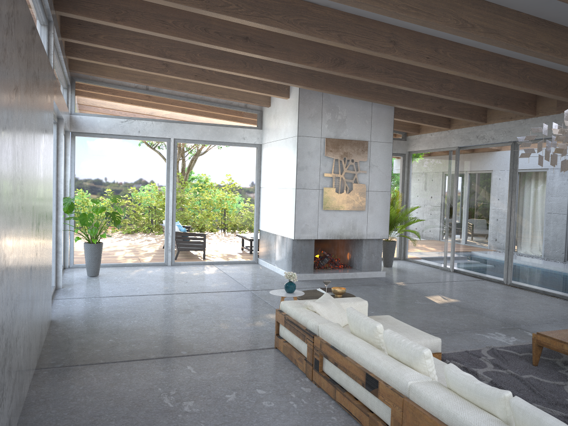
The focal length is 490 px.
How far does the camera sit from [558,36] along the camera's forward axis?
567 cm

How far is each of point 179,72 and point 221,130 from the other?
2.13 metres

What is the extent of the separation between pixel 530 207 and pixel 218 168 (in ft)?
20.5

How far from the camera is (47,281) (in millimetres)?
5525

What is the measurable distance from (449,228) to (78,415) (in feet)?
29.6

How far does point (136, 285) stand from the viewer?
27.1 ft

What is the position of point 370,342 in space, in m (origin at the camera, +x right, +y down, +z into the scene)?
(0.69, 1.03, 3.91)

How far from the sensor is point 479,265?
10.2m

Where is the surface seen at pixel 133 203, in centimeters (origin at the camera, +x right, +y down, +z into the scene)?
(-294, -19, 960)

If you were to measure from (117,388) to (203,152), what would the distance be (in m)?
7.07

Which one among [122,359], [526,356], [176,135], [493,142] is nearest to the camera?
[122,359]

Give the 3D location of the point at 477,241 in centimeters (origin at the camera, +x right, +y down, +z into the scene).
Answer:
(402, 58, 1022)

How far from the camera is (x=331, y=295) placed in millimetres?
5921

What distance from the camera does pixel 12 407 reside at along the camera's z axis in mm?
3226

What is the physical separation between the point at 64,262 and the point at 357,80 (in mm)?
6608

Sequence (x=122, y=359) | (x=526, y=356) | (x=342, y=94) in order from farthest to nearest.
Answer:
(x=342, y=94) > (x=526, y=356) > (x=122, y=359)

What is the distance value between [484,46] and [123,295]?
20.6 feet

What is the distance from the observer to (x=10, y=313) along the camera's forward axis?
3090mm

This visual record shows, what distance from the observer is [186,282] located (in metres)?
8.65

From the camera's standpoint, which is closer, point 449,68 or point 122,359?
point 122,359

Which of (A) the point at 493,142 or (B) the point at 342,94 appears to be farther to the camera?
(A) the point at 493,142

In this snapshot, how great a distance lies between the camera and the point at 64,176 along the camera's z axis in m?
9.52

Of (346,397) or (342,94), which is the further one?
(342,94)
